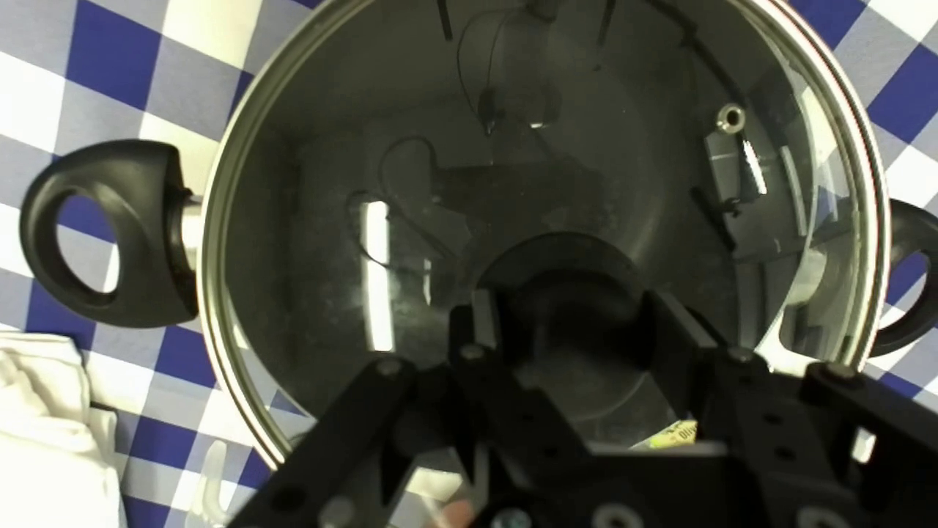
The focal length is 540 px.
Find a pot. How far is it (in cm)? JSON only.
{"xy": [473, 144], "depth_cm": 18.7}
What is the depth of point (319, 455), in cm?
9.3
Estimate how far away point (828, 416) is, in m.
0.12
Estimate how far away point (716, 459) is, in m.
0.10
